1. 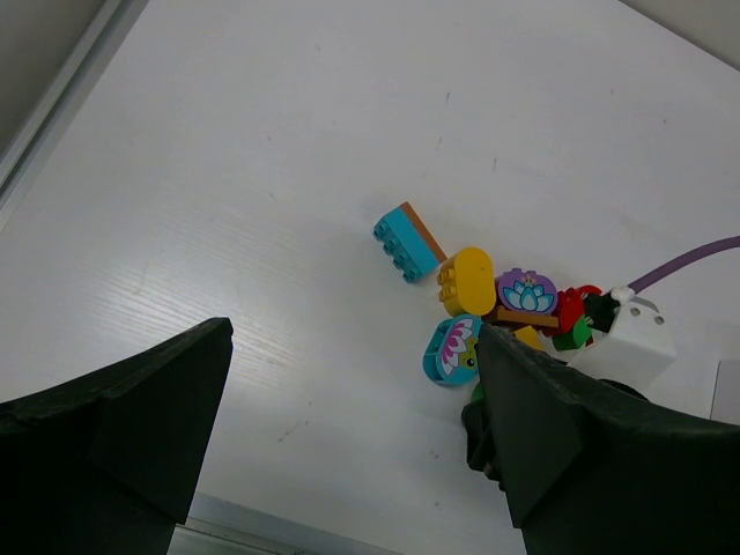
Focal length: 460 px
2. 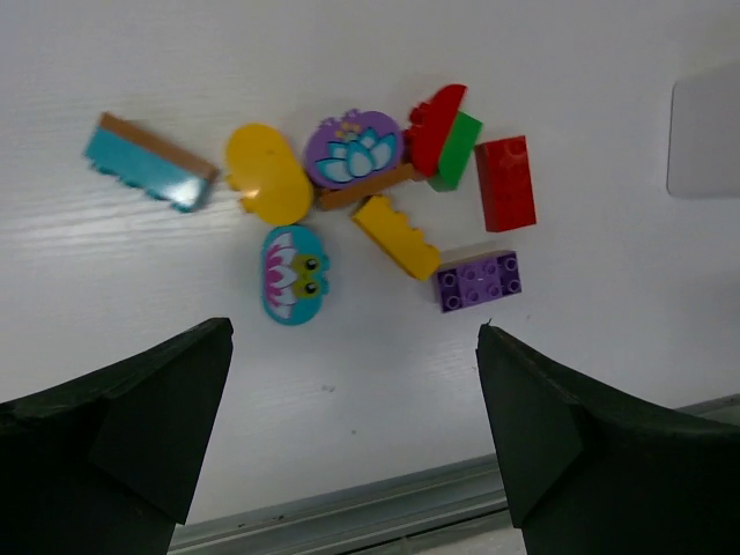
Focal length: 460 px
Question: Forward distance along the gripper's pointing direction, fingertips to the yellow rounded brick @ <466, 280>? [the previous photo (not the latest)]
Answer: 17.4 cm.

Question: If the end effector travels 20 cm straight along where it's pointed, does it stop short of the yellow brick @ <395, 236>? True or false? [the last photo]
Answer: False.

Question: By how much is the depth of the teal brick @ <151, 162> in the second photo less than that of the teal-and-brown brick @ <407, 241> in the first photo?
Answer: 13.9 cm.

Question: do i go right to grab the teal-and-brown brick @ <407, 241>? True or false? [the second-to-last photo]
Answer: True.

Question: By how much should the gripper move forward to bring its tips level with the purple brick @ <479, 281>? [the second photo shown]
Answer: 12.4 cm.

